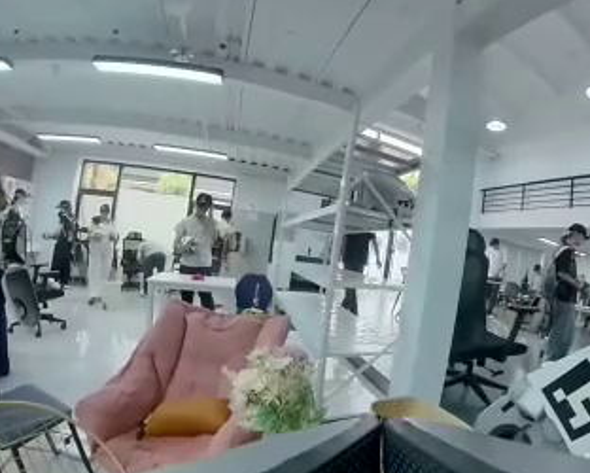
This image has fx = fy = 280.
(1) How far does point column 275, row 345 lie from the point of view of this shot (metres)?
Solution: Around 1.199 metres.
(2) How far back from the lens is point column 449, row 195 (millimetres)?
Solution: Maybe 1378 millimetres.
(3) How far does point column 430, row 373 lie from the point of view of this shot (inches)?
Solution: Point column 430, row 373 sits about 53.3 inches away.
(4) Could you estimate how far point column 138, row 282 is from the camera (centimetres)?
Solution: It's about 566.6 centimetres away.
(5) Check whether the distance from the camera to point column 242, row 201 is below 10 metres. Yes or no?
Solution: yes
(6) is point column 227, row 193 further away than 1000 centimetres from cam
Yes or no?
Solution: no
